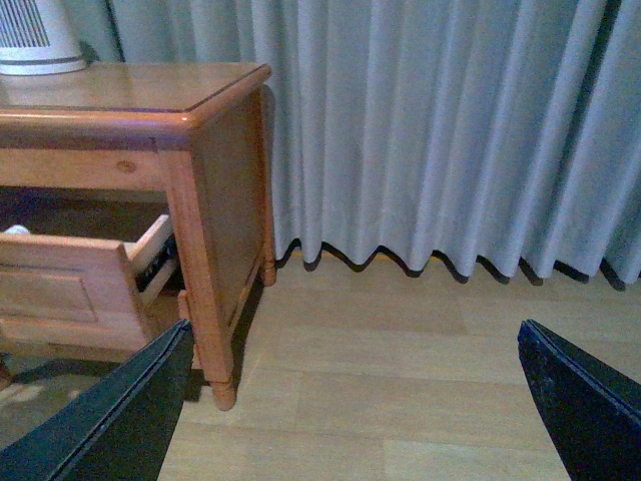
Judge whether the spot at column 304, row 54 lies more than 0.4 m away from the camera. Reply YES or NO.
YES
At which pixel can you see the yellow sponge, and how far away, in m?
not visible
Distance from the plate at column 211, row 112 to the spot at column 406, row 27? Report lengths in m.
not in the image
